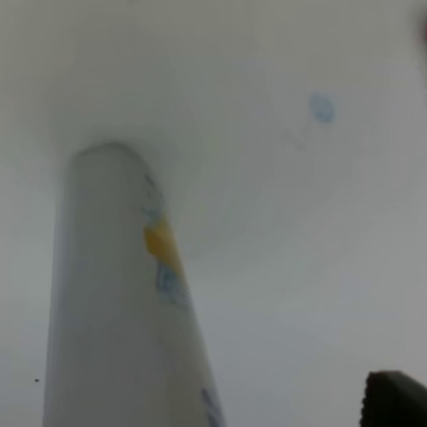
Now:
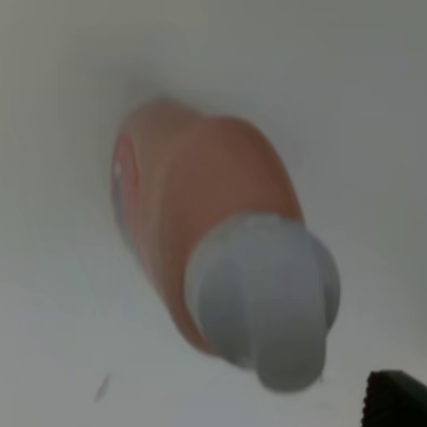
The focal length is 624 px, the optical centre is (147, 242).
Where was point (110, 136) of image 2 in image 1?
out of view
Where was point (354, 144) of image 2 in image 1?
out of view
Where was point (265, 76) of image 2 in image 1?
out of view
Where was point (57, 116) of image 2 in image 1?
out of view
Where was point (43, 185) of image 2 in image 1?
out of view
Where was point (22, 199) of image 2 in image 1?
out of view
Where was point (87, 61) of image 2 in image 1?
out of view
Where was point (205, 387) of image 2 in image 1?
out of view
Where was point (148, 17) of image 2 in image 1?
out of view
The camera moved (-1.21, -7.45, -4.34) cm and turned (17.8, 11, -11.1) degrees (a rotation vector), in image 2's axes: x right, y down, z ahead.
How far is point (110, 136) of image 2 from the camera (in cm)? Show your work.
Match in image 1: out of view, so can't triangulate
Depth ≈ 20.6 cm
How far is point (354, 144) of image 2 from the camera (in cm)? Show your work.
Match in image 1: out of view, so can't triangulate
Depth ≈ 22.3 cm
